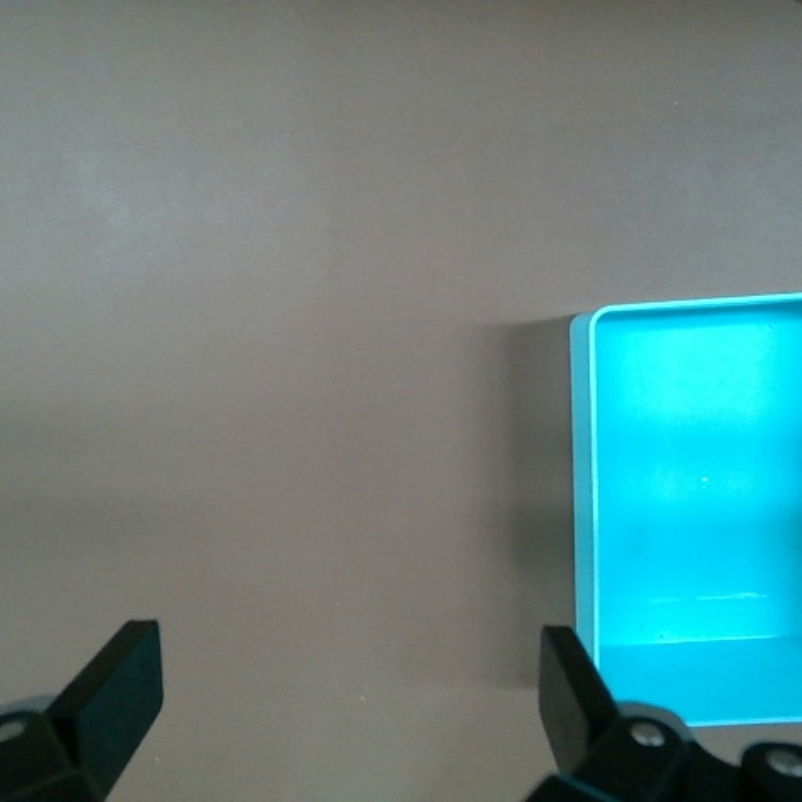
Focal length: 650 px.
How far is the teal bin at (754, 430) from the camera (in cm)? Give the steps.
Real size ≈ 32.9 cm
Opposite edges: (750, 297), (758, 720)
Size in the image = √((758 − 750)² + (720 − 297)²) = 423 px
Depth = focal length × real size ÷ size in the image = 650 × 32.9 ÷ 423 = 50.6 cm
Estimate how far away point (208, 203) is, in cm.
53.0
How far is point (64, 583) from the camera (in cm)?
59.0
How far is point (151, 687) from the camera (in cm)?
14.5
